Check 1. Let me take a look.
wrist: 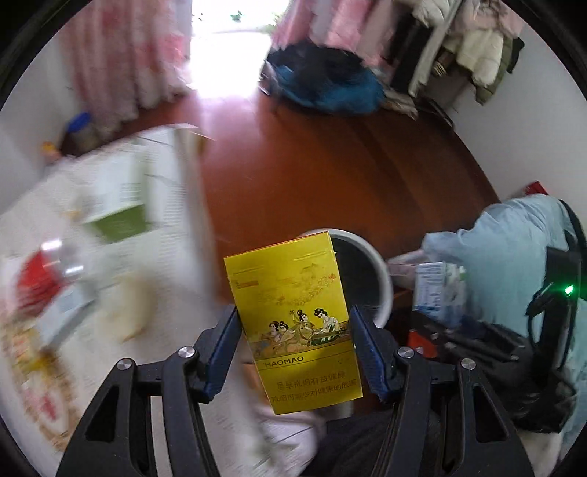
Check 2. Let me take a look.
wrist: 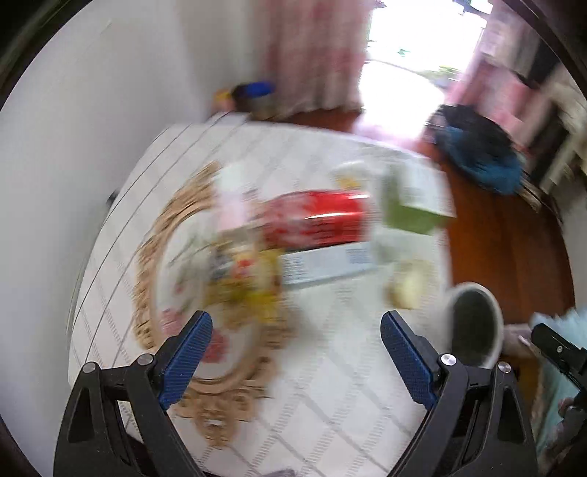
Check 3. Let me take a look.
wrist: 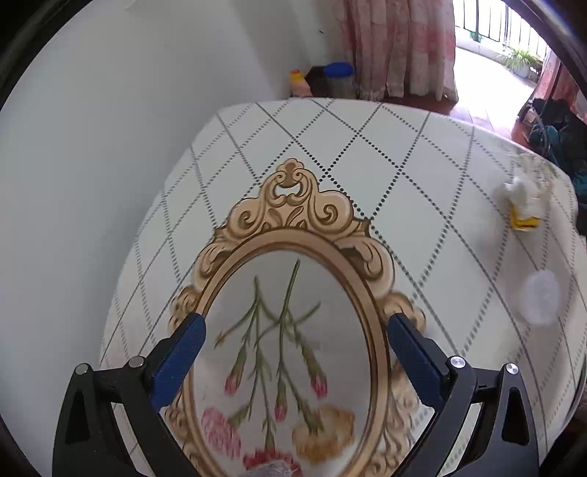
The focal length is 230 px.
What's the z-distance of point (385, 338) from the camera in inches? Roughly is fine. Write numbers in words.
five inches
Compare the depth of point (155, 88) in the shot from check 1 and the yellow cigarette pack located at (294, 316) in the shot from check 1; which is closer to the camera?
the yellow cigarette pack located at (294, 316) in the shot from check 1
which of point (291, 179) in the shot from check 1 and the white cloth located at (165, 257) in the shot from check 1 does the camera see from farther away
point (291, 179) in the shot from check 1
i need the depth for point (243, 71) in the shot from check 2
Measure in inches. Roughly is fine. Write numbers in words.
thirty-eight inches
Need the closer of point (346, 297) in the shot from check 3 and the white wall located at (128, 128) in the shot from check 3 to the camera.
point (346, 297) in the shot from check 3
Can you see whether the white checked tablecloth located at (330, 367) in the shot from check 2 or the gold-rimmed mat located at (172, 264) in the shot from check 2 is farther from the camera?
the gold-rimmed mat
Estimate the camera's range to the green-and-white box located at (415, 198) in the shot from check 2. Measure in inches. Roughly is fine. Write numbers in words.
ten inches
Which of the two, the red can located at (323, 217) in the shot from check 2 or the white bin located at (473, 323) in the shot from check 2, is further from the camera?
the white bin
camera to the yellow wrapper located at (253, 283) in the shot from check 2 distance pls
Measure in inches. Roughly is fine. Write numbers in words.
eight inches
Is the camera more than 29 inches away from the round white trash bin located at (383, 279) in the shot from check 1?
nope
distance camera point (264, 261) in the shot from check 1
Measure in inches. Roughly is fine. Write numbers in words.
four inches
